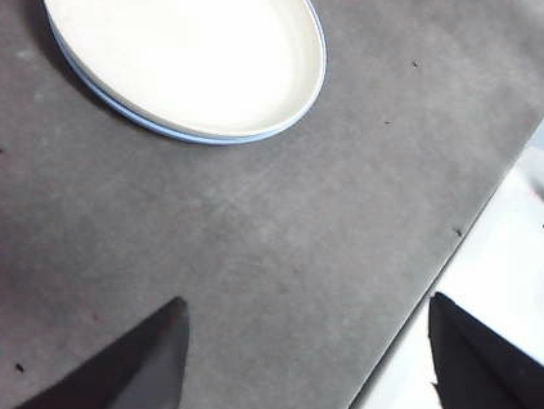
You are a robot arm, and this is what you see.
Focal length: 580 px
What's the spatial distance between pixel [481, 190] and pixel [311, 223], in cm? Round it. Going straight from pixel [481, 190] to pixel [311, 223] covers 17 centimetres.
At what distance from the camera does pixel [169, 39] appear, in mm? The estimated depth of pixel [169, 39] from the camera is 422 millimetres.
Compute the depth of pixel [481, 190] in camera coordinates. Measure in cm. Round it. The camera sees pixel [481, 190] at a depth of 50 centimetres.
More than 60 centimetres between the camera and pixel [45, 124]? no
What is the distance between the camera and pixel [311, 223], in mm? The depth of pixel [311, 223] is 416 millimetres.
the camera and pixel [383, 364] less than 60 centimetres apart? yes
